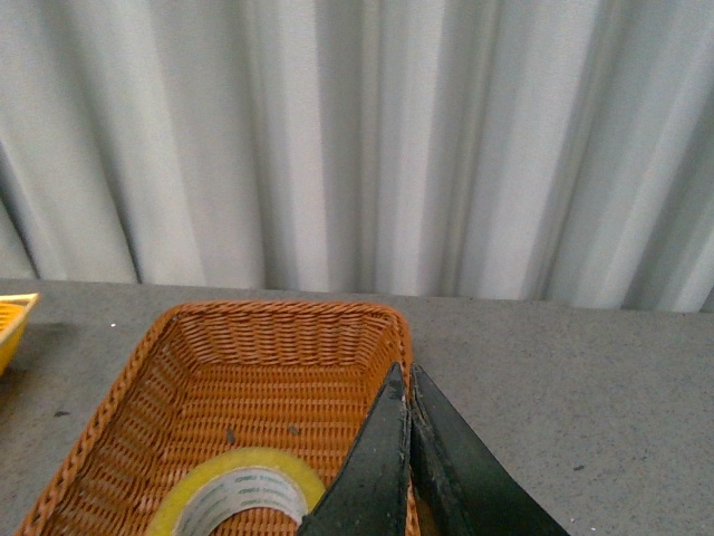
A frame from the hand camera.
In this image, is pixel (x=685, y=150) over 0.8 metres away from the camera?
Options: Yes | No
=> No
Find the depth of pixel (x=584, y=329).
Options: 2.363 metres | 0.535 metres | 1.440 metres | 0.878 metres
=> 0.535 metres
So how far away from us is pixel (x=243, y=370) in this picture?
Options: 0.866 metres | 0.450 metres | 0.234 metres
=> 0.450 metres
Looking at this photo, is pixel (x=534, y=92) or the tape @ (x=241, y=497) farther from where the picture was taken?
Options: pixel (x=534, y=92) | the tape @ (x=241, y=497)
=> pixel (x=534, y=92)
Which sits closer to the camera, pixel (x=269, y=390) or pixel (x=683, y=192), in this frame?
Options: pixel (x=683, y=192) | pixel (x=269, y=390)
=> pixel (x=269, y=390)
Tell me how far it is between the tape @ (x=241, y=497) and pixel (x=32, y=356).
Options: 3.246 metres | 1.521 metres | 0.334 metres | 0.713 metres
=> 0.334 metres
